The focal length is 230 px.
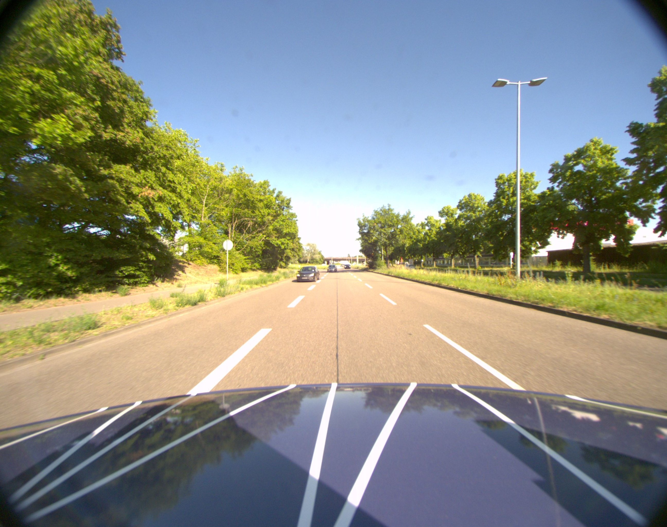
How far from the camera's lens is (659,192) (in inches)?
700

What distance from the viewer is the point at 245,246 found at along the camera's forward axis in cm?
2604

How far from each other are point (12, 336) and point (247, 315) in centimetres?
503

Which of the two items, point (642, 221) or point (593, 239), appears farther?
point (593, 239)

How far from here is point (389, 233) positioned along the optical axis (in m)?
36.5

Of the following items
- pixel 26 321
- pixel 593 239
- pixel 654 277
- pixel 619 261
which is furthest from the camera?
pixel 619 261

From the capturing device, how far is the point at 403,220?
38098 millimetres

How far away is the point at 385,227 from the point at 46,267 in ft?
115

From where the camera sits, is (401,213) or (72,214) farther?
(401,213)

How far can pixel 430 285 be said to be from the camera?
15.2 metres

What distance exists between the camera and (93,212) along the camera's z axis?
8.63 meters

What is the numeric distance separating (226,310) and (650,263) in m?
44.1

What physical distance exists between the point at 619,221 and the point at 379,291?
91.5 ft

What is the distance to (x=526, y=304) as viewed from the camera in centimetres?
776

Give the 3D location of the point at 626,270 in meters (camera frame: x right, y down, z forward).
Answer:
(35.46, 0.51, 28.42)

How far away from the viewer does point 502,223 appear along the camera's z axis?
1364 inches

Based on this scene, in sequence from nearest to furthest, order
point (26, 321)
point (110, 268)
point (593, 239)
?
point (26, 321) → point (110, 268) → point (593, 239)

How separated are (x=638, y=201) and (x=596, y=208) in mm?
6341

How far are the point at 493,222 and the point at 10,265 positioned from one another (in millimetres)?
45472

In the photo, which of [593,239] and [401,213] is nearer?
[593,239]

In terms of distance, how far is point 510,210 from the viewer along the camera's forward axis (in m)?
33.5

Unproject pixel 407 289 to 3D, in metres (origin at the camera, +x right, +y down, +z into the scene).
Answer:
(4.49, 1.47, 14.46)

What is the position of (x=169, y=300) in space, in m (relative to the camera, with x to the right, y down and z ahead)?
(-7.07, 1.47, 10.04)
